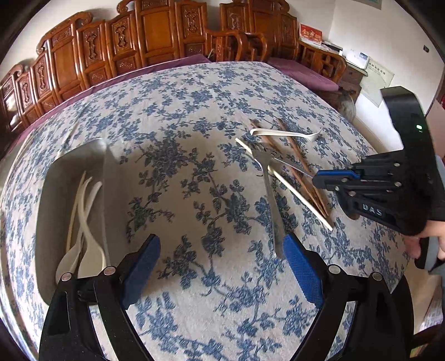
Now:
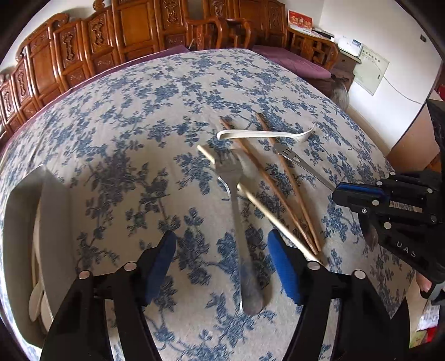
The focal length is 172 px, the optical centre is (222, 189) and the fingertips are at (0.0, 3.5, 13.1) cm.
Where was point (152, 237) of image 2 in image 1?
[205, 198]
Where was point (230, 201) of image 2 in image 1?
[263, 176]
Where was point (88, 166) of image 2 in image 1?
[138, 147]
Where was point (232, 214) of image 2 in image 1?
[265, 185]
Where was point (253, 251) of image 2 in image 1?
[281, 210]
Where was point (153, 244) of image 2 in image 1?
[205, 204]
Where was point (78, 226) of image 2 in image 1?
[130, 193]
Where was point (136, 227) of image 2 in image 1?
[190, 192]
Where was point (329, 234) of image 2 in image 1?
[334, 206]
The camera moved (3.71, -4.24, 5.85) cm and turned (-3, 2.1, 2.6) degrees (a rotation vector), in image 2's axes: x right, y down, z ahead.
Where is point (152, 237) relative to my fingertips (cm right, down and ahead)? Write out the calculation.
Match in image 1: (205, 198)
Lens distortion: too large to triangulate
Depth ≈ 14.6 cm
Right of the camera ≈ -6.5 cm
Down from the camera ≈ 4.5 cm
From the fingertips = (right, down, depth) - fingertips = (-6.5, 4.5, 14.6) - (0.0, 3.5, 13.1) = (-6.5, 1.0, 1.5) cm
Is that point where the fingertips would close? no
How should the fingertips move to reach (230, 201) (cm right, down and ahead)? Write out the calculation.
Match in image 1: (263, 176)
Lens distortion: small
Corrected for the turn = (263, 176) rotated by (3, -2.1, -2.6) degrees = (256, 165)
Shift in y = 165 - 201 = -36 px
Pixels from centre = 165 - 189 = -24 px
Depth = (focal length × move down - pixels from centre × move ahead) / shift = (172 × (-4.24) - (-24) × 5.85) / (-36) = (-729.28 - (-140.4)) / (-36) = -588.88 / (-36) = 16.4 cm
Right of the camera = (x - centre x) × depth / focal length = (230 - 222) × 16.4 / 172 = 0.8 cm
Down from the camera = (y - centre y) × depth / focal length = (201 - 189) × 16.4 / 172 = 1.1 cm
From the fingertips = (right, down, depth) - fingertips = (0.8, 1.1, 16.4) - (0.0, 3.5, 13.1) = (0.8, -2.4, 3.3) cm
Is that point where the fingertips would close? no
